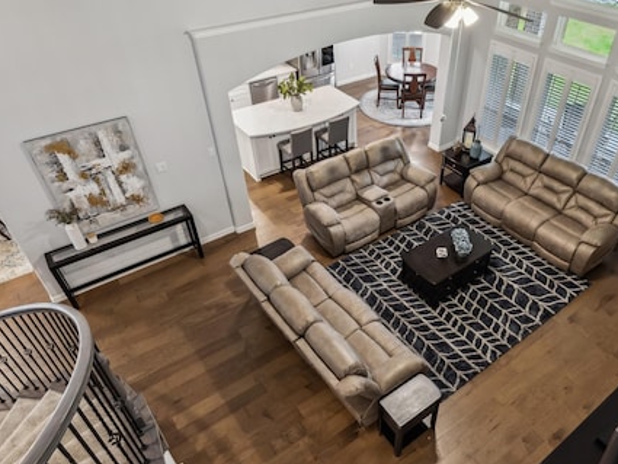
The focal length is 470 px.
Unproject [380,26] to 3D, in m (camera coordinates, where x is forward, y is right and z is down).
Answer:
(6.83, 1.06, -3.00)

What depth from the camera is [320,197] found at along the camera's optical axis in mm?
6873

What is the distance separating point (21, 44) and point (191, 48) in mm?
1599

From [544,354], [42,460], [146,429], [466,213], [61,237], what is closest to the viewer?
[42,460]

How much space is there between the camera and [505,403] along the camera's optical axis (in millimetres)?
4610

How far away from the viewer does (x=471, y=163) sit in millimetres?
7415

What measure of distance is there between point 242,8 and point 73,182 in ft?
9.18

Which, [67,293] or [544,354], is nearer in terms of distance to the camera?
[544,354]

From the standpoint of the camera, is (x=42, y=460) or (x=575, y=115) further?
(x=575, y=115)

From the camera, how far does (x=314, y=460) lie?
14.4 ft

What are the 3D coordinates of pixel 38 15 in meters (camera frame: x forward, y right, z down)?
(4.81, -2.50, -2.03)

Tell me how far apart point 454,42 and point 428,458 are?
649cm

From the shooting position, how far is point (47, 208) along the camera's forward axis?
5782 mm

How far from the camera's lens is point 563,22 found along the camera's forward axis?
6416 mm

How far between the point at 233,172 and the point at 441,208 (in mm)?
3269

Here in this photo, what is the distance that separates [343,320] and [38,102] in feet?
12.6

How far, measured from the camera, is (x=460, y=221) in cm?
703

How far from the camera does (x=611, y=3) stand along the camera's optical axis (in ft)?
19.0

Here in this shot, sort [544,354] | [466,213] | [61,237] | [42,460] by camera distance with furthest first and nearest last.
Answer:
1. [466,213]
2. [61,237]
3. [544,354]
4. [42,460]

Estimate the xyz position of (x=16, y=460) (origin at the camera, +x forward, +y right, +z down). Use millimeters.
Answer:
(3342, -1906, 1512)

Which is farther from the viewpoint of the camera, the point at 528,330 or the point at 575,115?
the point at 575,115

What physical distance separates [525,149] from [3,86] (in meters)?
6.58

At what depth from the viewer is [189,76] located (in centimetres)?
578
